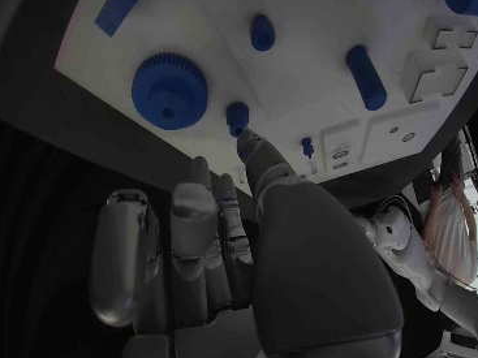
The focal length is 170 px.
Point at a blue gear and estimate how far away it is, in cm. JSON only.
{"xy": [168, 90], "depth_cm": 10.0}
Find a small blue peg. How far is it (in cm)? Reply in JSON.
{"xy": [236, 115], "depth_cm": 14.6}
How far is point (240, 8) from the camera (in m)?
0.070
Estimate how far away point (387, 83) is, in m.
0.137
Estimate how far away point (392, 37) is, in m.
0.093
